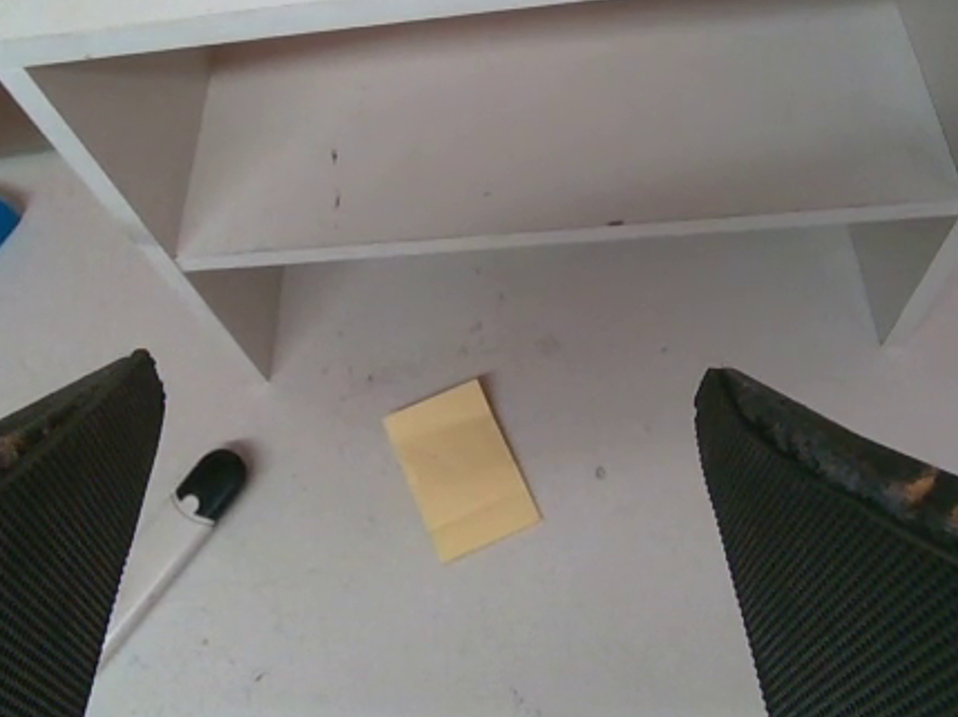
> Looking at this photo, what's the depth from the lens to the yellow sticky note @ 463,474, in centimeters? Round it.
42 centimeters.
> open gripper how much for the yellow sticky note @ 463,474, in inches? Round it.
2 inches.
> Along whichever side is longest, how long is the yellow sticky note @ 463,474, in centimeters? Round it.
7 centimeters.
